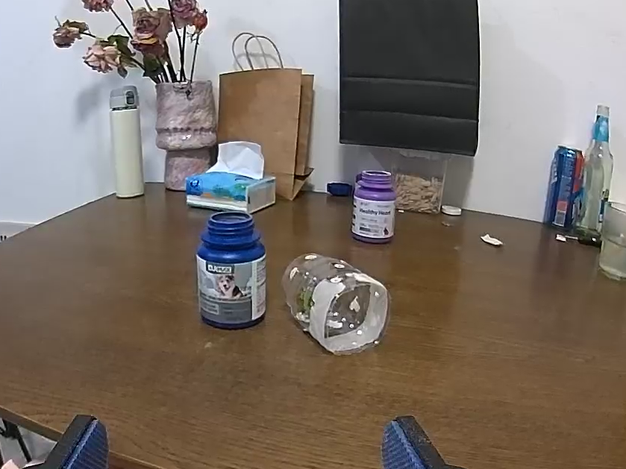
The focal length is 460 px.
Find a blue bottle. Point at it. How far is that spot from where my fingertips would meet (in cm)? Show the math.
Where the fingertips would meet: at (248, 424), depth ≈ 12.9 cm
Blue bottle: at (229, 250), depth ≈ 39.8 cm
Ahead = object depth − fingertip depth = 39.8 − 12.9 = 26.9 cm
Right of the fingertips ≈ -1.5 cm
Down from the fingertips ≈ -7.8 cm
Distance = √(ahead² + right² + down²) = √(26.9² + (-1.5)² + (-7.8)²) = 28.0 cm
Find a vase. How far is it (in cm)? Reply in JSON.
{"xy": [187, 119], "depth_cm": 89.6}
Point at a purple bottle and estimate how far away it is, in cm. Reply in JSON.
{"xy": [374, 213], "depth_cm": 62.6}
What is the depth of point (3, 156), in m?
1.276
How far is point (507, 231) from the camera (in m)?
0.724
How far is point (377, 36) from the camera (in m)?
0.688
